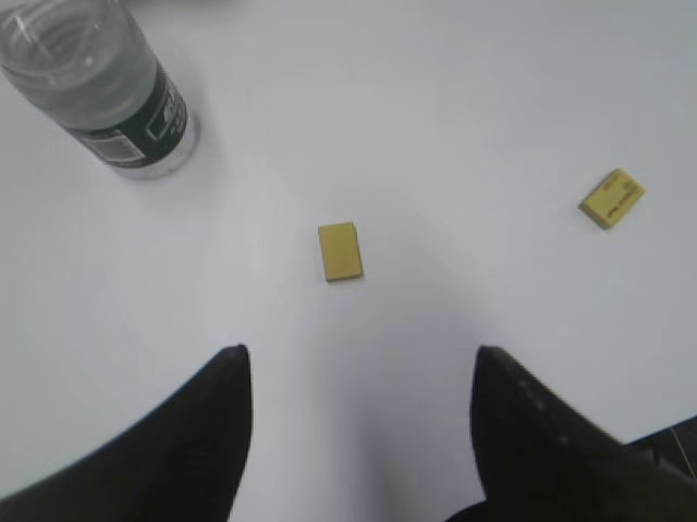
What is the forward (approach-axis) distance from the jaw tips to the yellow eraser near (618, 193)?
20.6 centimetres.
Should the hand be moved left or right to match up with the yellow eraser near (618, 193)?
Right.
